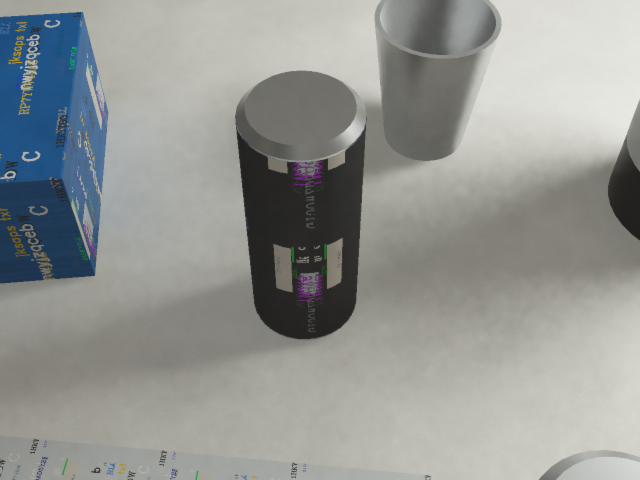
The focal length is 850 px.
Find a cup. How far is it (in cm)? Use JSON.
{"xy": [430, 82], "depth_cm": 45.3}
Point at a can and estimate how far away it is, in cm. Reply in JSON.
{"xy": [302, 199], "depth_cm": 34.3}
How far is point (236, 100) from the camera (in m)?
0.54
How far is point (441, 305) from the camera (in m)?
0.44
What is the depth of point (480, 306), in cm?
44.2
